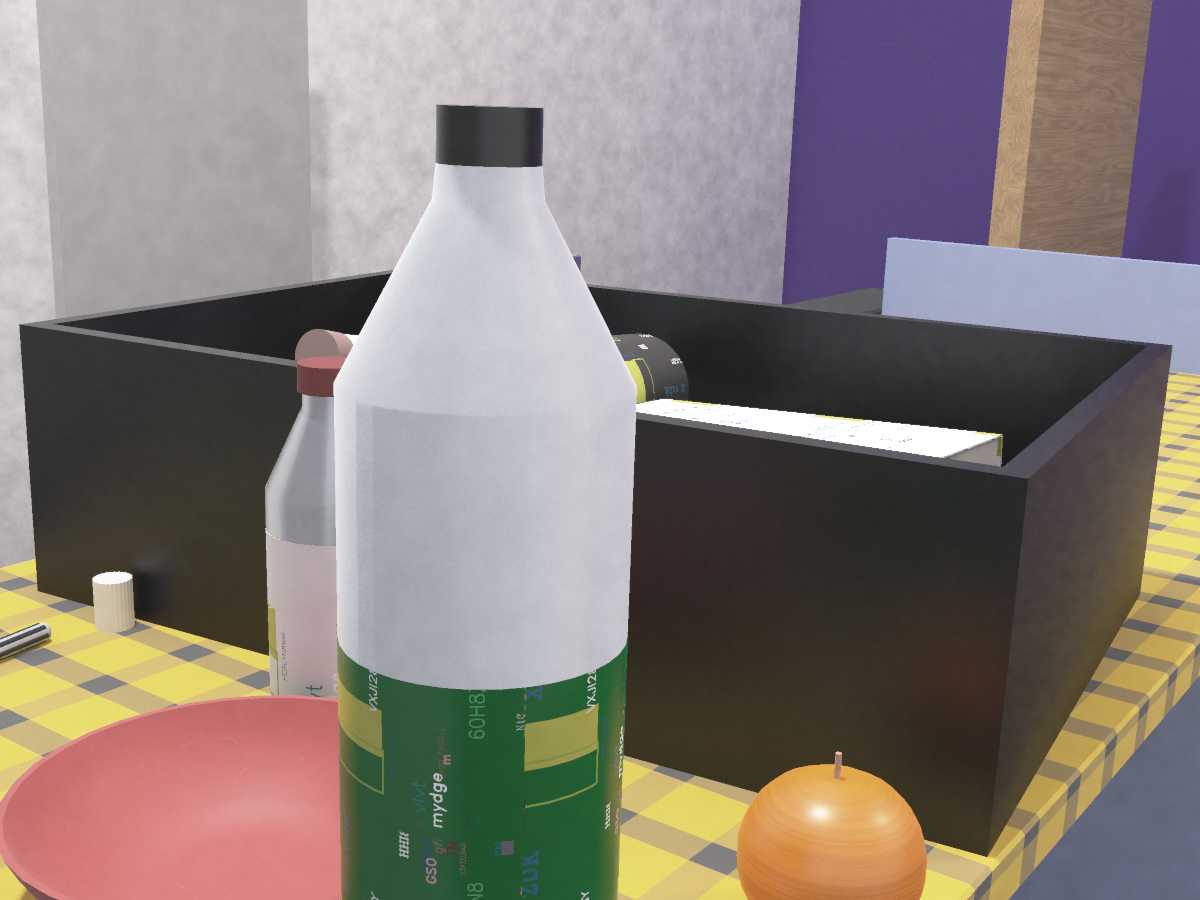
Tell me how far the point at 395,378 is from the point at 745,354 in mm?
688

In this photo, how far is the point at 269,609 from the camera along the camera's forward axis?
0.660m

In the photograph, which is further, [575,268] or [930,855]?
[930,855]

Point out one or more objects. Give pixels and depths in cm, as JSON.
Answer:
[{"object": "bottle", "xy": [483, 548], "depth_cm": 38.0}]

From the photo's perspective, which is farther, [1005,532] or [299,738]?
[299,738]

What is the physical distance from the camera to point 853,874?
50.9 centimetres

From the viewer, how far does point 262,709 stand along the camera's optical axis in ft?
2.094

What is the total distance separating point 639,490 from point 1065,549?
20.5 cm

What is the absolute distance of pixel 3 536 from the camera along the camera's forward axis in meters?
3.121

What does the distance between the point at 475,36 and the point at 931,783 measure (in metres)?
3.415

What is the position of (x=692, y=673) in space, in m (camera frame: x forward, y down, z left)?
(0.668, 0.105, -0.044)

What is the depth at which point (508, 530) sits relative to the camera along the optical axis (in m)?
0.380

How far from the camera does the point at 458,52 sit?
3734 mm

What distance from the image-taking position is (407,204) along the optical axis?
146.22 inches

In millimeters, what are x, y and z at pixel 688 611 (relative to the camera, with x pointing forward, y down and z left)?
(662, 76, -41)

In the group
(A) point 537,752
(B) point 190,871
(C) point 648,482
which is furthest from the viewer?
(C) point 648,482

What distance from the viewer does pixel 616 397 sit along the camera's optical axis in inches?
15.48

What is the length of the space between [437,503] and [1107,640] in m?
0.591
